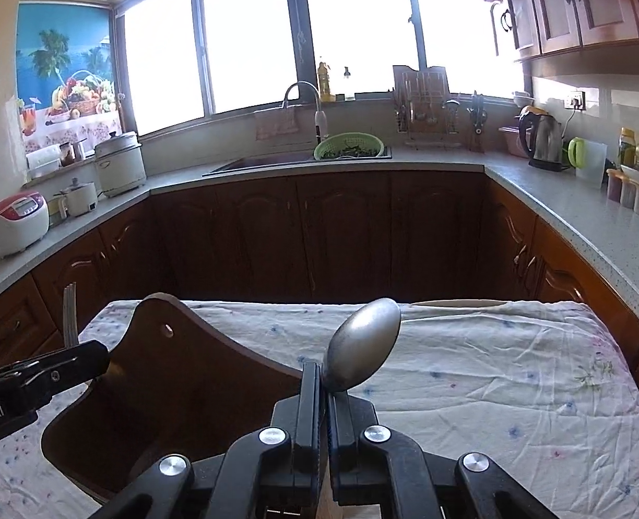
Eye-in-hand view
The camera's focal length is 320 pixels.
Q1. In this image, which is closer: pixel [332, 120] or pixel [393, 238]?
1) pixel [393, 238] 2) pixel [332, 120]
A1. 1)

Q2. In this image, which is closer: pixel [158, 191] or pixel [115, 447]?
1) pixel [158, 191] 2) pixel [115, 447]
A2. 2)

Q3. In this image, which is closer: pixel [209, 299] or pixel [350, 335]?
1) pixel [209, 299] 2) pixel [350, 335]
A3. 2)

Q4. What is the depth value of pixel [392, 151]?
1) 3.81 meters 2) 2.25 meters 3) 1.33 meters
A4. 3)

